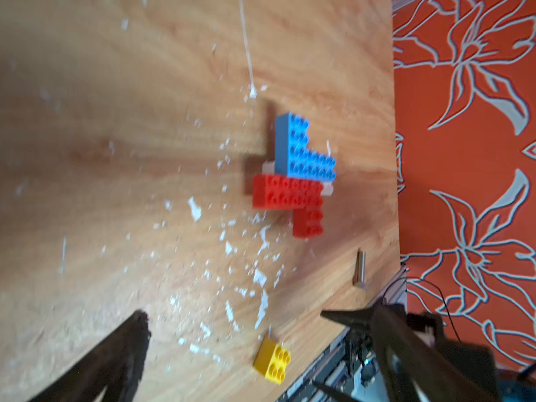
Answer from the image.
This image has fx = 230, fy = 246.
Lining up the fingers on the yellow brick at column 272, row 360 means moving them two centimetres to the right and seventeen centimetres down.
In the gripper's forward direction, the gap from the tips to the blue brick at column 299, row 162 measures seventeen centimetres.
Depth-wise, along the approach, the yellow brick at column 272, row 360 lies in front of the fingers by eight centimetres.
Measured against the claw, the blue brick at column 299, row 162 lies right.
